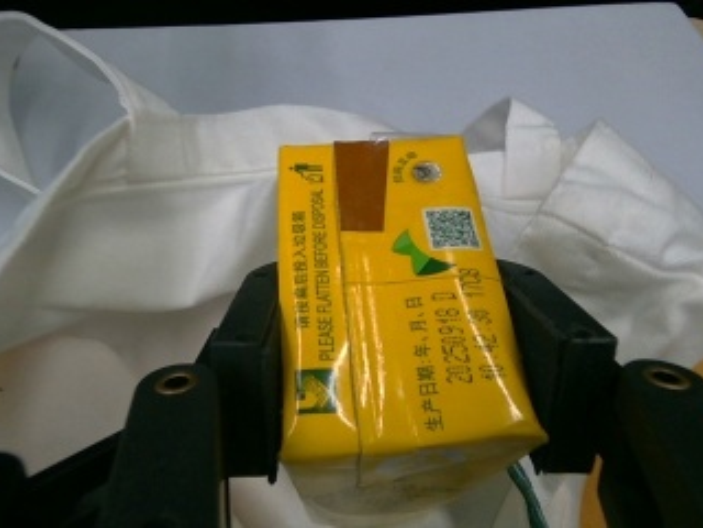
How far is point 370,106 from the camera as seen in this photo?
12.40 inches

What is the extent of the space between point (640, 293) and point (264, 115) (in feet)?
0.523

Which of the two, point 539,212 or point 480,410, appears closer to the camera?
point 480,410

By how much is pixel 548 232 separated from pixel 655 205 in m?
0.033

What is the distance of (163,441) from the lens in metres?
0.049

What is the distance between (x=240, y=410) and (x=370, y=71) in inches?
12.28

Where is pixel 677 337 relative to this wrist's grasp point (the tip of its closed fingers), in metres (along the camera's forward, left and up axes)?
(0.028, -0.088, -0.015)

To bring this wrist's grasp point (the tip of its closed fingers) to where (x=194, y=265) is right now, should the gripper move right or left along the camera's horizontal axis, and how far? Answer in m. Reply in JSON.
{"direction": "left", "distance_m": 0.073}

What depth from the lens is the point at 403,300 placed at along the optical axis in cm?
7.3

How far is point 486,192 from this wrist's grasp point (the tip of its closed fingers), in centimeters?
12.0

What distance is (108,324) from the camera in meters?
0.196

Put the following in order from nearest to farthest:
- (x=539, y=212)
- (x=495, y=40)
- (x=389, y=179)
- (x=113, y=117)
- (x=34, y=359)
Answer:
1. (x=389, y=179)
2. (x=539, y=212)
3. (x=34, y=359)
4. (x=113, y=117)
5. (x=495, y=40)

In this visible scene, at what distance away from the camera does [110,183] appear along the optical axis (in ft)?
0.594

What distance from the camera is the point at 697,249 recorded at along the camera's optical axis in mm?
138

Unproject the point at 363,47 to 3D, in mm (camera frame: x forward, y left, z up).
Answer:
(347, -9, 158)

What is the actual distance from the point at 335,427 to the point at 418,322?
19 millimetres

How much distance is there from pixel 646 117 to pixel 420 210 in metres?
0.311

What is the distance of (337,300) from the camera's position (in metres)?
0.073

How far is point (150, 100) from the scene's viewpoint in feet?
0.611

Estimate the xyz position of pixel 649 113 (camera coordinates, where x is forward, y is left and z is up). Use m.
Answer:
(0.320, -0.200, 0.101)

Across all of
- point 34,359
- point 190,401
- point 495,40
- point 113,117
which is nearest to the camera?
point 190,401

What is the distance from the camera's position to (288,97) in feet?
1.044

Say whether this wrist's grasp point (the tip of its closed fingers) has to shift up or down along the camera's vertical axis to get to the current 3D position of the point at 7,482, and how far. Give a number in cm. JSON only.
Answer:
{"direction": "down", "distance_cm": 1.7}

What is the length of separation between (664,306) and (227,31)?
1.108 ft

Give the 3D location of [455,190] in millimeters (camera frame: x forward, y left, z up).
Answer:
(85, -19, 13)

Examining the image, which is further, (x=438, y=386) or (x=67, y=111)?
(x=67, y=111)

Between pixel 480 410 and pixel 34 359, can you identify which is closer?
pixel 480 410
